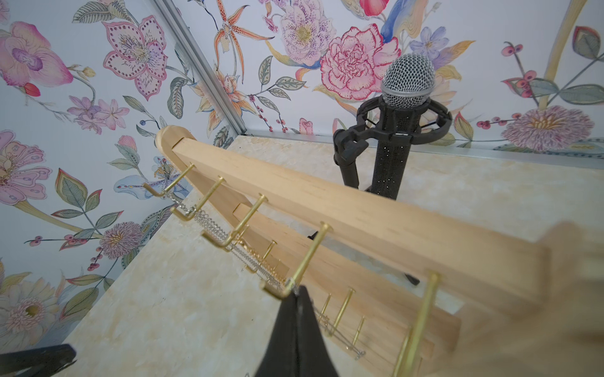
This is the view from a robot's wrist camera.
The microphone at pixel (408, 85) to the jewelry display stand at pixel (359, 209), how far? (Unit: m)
about 0.186m
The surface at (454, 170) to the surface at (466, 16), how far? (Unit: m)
about 0.216m
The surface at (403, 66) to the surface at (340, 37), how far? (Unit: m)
about 0.221m
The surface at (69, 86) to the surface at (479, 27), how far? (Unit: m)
about 0.719m
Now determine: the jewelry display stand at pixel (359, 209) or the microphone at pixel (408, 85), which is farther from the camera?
the microphone
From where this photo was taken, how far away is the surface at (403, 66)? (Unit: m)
about 0.209m
